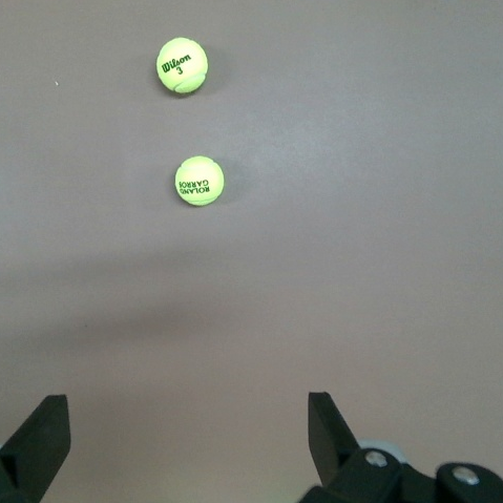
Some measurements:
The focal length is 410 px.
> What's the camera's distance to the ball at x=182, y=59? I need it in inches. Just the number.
20.5
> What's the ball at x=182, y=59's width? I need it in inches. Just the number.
2.6
